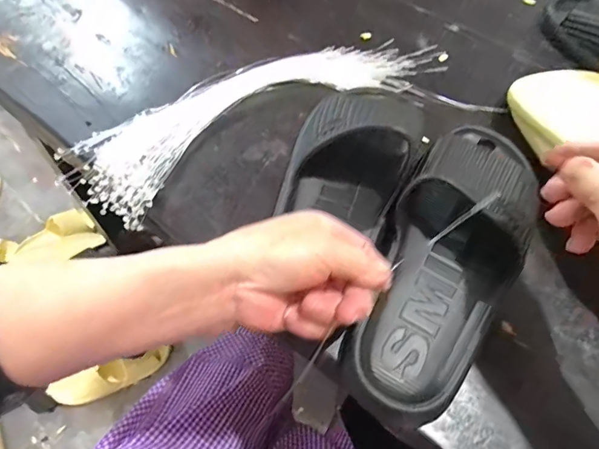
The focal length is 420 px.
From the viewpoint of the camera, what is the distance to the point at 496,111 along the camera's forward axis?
0.463m

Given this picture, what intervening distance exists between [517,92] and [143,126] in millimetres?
390

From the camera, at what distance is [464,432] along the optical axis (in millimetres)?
296

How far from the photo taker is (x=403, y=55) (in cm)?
49.8

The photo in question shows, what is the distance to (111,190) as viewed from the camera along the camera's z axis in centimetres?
37.7

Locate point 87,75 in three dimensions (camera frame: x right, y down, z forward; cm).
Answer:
(-23.3, -16.3, 46.2)

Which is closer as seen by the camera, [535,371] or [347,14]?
[535,371]

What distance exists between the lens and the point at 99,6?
532 millimetres

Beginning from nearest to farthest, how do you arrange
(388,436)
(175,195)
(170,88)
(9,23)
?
1. (175,195)
2. (170,88)
3. (9,23)
4. (388,436)

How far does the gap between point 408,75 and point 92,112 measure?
346mm

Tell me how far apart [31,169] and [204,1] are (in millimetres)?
1659

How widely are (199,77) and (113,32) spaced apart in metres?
0.131

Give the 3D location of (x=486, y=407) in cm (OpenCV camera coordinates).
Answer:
(13.6, 13.3, 30.6)

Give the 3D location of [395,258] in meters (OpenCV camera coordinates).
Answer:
(0.077, 0.028, 0.339)

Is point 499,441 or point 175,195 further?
point 175,195

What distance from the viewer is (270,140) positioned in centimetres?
42.5

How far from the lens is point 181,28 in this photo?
513 mm

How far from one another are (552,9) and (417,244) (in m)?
0.414

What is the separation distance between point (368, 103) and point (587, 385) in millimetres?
307

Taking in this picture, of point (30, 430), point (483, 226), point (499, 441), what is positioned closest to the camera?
point (499, 441)

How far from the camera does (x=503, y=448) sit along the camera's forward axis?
0.959 ft

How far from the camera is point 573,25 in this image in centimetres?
51.2
